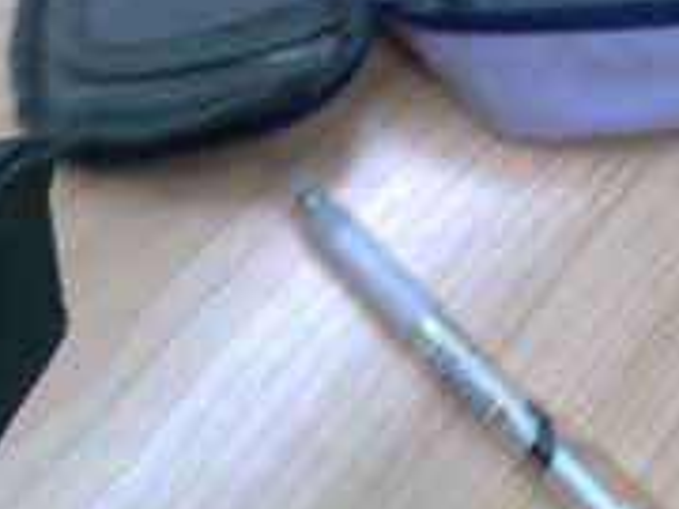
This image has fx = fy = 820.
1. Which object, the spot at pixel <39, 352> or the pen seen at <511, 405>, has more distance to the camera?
the pen seen at <511, 405>
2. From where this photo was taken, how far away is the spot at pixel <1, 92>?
23.5 centimeters
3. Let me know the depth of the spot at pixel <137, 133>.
20.7 centimeters
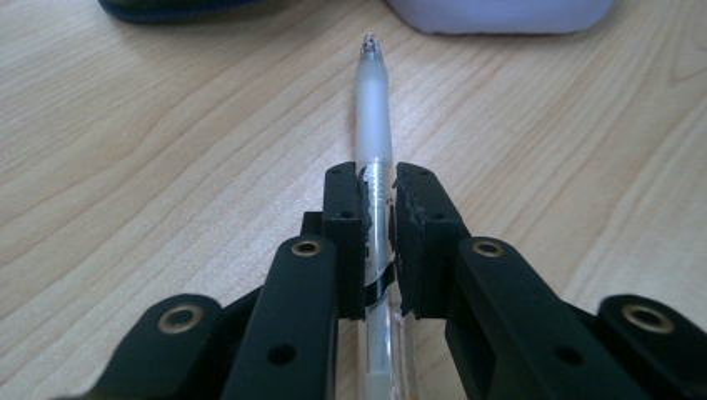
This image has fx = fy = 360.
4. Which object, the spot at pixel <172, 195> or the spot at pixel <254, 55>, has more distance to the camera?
the spot at pixel <254, 55>
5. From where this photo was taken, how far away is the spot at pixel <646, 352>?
5.2 centimeters
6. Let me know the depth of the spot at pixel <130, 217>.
11.5 centimeters
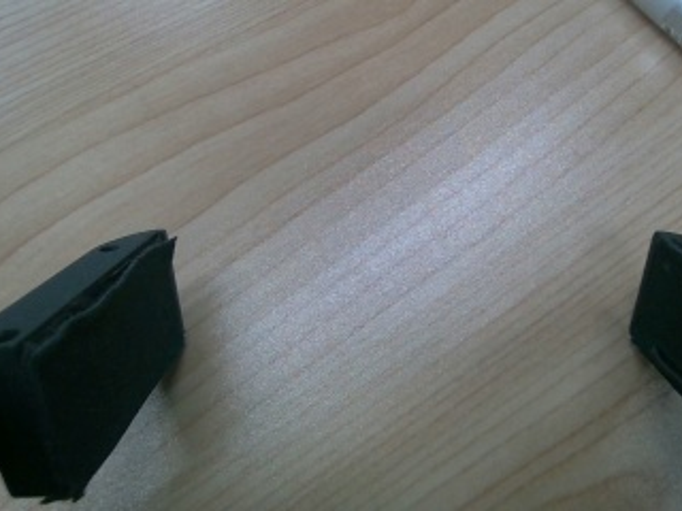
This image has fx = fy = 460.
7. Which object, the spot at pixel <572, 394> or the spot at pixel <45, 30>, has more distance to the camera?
the spot at pixel <45, 30>
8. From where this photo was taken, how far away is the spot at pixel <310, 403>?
9.3 centimeters
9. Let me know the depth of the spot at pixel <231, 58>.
12.8 centimeters
